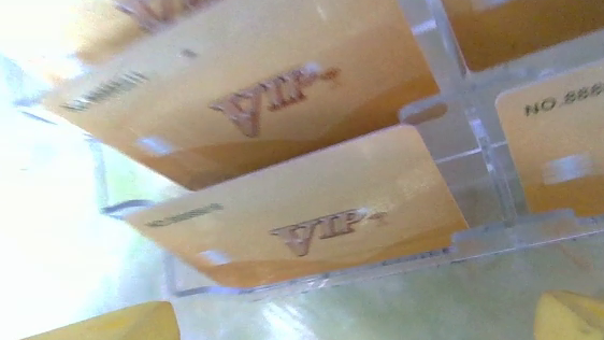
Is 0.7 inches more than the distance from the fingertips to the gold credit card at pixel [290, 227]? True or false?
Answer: false
